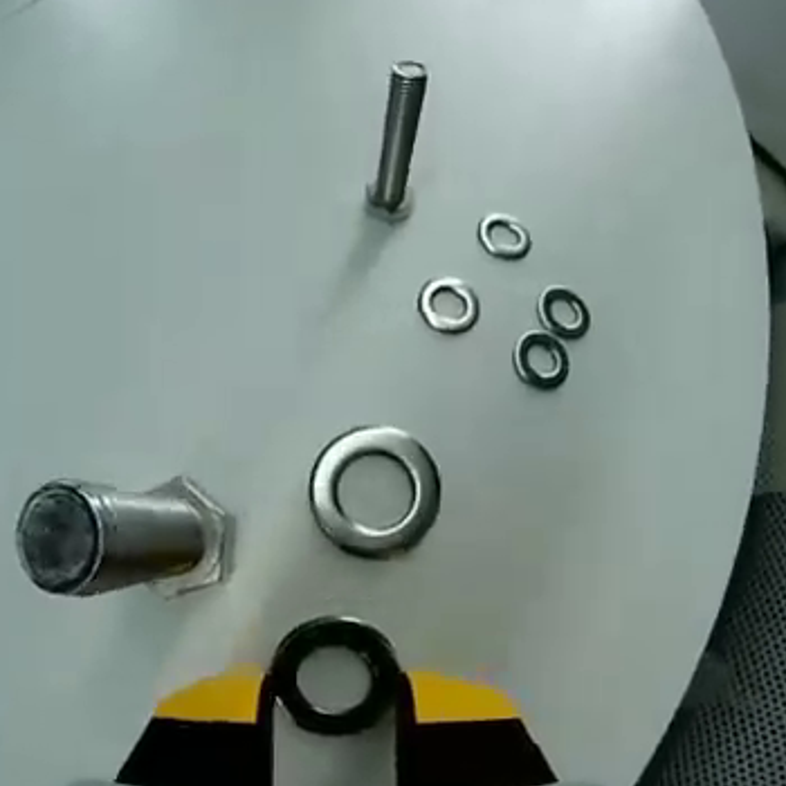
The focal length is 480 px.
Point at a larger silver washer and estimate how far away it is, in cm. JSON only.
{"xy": [389, 443], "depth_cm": 13.5}
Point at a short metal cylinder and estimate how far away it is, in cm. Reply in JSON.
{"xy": [88, 540], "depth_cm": 6.5}
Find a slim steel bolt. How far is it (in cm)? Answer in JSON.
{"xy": [389, 196], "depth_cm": 13.6}
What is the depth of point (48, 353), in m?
0.141
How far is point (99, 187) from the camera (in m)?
0.151
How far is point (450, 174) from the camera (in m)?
0.150
